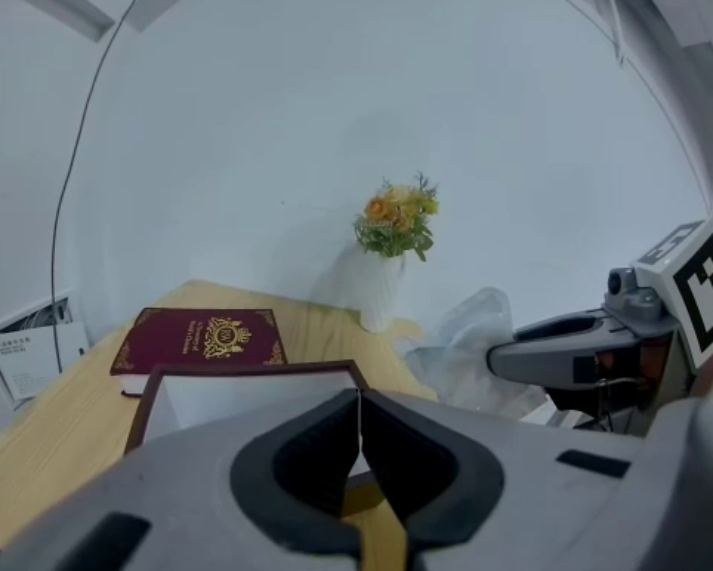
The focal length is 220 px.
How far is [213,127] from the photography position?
0.399 m

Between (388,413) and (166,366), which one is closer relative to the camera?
(388,413)

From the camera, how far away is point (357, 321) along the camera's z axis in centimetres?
51.5

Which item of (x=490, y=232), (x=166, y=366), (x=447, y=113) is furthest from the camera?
(x=490, y=232)

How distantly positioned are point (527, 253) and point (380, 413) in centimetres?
67.9

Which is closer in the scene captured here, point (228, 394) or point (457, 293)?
point (228, 394)

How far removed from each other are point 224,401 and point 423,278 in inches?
19.13

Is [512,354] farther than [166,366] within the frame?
No

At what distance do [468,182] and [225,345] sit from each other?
592 millimetres

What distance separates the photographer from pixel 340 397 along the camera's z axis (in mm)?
98

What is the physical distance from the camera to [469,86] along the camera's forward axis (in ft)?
1.318

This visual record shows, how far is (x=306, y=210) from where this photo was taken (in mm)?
480

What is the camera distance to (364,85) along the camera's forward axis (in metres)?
0.398

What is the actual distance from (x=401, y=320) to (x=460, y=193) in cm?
35.1

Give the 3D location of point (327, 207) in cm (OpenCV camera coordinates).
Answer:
(-6.5, -17.4, 48.2)

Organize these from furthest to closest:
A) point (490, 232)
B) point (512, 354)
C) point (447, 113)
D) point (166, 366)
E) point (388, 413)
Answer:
1. point (490, 232)
2. point (447, 113)
3. point (166, 366)
4. point (512, 354)
5. point (388, 413)

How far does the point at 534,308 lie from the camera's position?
23.97 inches

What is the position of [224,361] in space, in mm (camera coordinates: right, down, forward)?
(-164, 95, 247)

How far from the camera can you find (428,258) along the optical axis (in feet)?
1.742

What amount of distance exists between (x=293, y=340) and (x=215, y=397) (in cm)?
21.4

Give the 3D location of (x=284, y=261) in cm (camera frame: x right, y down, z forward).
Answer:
(-16.9, -5.8, 51.2)

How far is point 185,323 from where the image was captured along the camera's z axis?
11.15 inches

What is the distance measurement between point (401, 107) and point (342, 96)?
0.442ft
